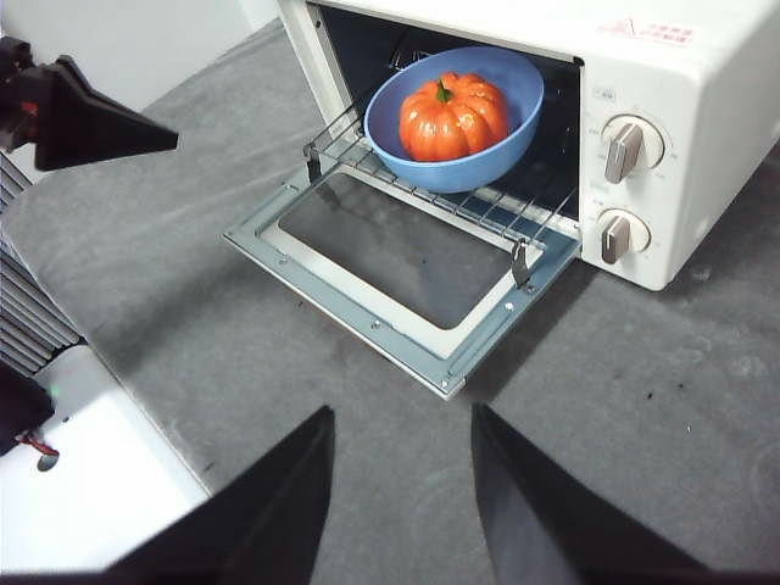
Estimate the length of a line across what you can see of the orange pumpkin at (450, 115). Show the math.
Real span ~ 8.0 cm
Edges: (400, 130), (505, 100)
Span in the image = sqrt((505 - 400)**2 + (130 - 100)**2) = 109 px
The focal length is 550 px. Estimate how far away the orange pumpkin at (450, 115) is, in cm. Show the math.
Distance = focal length * real span / span in the image = 550 * 8.0 / 109 = 40.4 cm
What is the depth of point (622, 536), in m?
0.072
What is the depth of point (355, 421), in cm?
42.0
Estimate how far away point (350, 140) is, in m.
0.573
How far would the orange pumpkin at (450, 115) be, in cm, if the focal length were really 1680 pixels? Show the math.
Distance = focal length * real span / span in the image = 1680 * 8.0 / 109 = 123.3 cm
